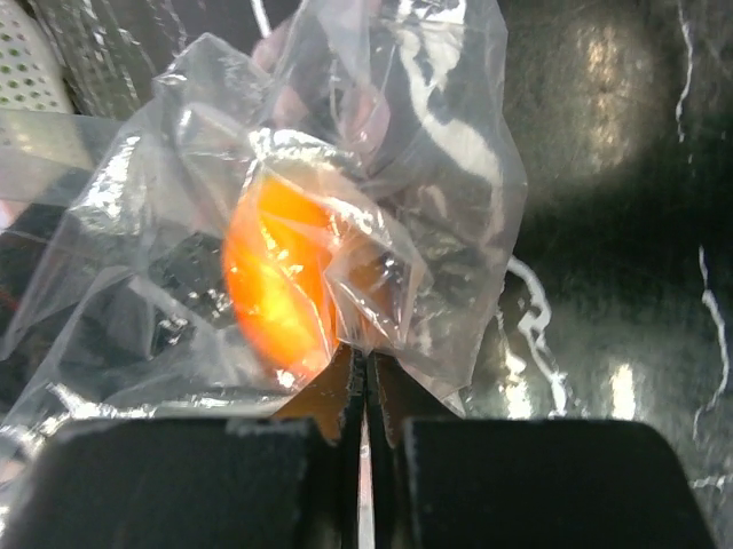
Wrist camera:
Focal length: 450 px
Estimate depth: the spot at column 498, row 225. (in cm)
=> around 12.4 cm
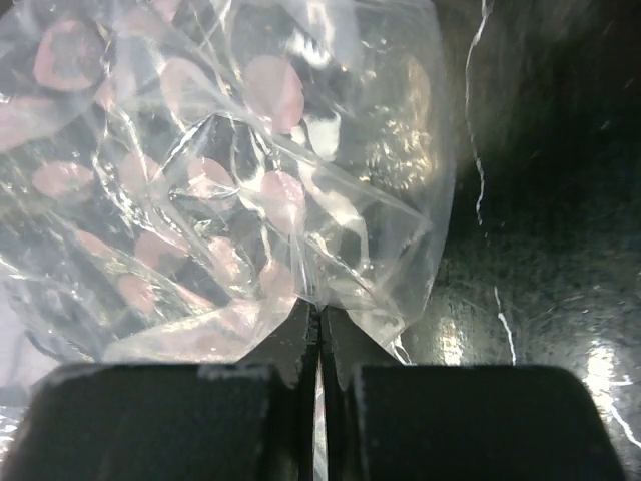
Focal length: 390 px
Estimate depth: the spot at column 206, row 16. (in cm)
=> around 13.4 cm
